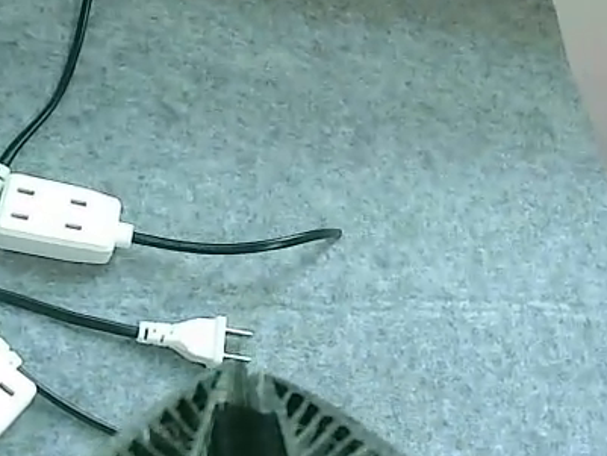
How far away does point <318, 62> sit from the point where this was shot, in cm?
approximately 43.7 cm
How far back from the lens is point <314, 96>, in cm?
approximately 42.2 cm
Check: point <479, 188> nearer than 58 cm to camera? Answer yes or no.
yes
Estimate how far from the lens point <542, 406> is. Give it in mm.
approximately 396 mm
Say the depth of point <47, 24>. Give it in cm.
approximately 36.1 cm
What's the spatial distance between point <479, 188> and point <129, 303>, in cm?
approximately 24.7 cm
